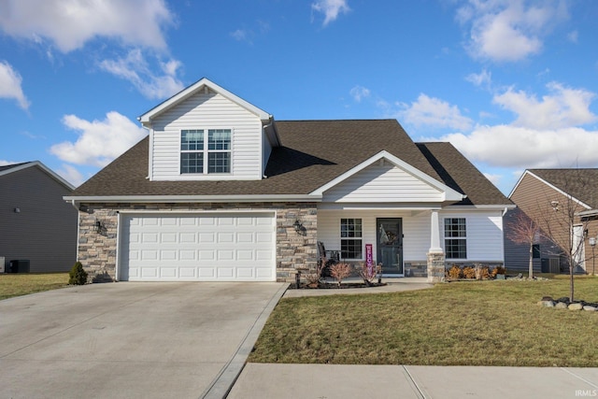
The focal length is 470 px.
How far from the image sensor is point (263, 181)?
16.0 m

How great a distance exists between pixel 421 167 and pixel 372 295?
7.01 metres

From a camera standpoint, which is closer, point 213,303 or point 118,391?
point 118,391

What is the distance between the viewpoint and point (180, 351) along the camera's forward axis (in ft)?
22.9

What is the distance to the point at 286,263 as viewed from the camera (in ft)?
49.2

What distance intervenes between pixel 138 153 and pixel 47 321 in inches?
426

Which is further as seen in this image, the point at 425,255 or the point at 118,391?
the point at 425,255

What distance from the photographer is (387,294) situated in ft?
38.9

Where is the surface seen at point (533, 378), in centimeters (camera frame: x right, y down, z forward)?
(295, 226, 588)

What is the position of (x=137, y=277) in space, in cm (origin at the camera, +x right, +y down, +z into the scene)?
(-535, 257, 1549)

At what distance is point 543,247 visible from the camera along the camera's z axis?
983 inches

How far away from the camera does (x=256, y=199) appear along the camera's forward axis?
49.7ft

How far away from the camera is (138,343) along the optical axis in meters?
7.39

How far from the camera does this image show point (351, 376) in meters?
5.96

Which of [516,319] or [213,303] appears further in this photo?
[213,303]

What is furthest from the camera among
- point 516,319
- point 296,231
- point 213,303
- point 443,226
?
point 443,226

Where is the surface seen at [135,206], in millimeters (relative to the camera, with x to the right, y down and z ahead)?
(-5457, 249, 15539)

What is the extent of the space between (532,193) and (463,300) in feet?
60.5

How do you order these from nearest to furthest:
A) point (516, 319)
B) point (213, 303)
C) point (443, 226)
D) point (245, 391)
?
point (245, 391), point (516, 319), point (213, 303), point (443, 226)

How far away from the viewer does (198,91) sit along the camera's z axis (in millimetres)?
16484

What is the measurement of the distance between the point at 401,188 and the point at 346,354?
9.52 m

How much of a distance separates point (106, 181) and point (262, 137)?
5.70m

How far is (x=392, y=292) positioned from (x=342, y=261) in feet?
16.4
